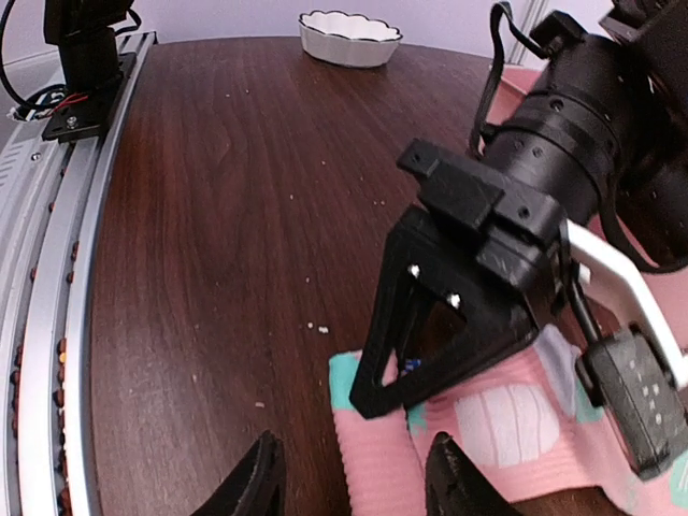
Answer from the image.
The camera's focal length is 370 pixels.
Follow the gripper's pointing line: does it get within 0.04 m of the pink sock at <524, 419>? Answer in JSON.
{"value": false}
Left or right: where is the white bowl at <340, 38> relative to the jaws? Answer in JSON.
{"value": "left"}
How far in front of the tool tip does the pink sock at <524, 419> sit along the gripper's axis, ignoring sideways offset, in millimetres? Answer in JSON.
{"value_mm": 46}
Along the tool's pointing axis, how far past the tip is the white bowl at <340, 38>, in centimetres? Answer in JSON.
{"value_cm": 39.2}
